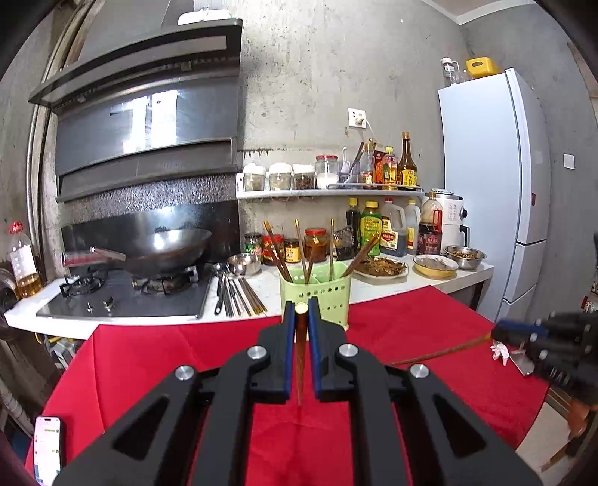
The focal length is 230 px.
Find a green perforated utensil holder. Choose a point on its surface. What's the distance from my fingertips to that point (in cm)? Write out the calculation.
Where the fingertips would meet: pixel (297, 311), depth ≈ 13.1 cm
Green perforated utensil holder: pixel (333, 294), depth ≈ 44.3 cm
Forward = object depth - fingertip depth = 44.3 - 13.1 = 31.2 cm
Right of the fingertips ≈ 6.9 cm
Down from the fingertips ≈ 4.8 cm
Straight-line distance = sqrt(forward^2 + right^2 + down^2) = sqrt(31.2^2 + 6.9^2 + 4.8^2) = 32.3 cm
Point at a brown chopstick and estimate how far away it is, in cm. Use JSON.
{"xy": [355, 260], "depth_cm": 42.0}
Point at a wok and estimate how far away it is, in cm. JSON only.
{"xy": [163, 254], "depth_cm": 52.7}
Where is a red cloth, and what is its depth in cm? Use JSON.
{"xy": [302, 444], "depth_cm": 22.3}
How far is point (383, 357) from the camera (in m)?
0.384
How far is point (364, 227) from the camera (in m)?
0.973
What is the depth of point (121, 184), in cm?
68.4
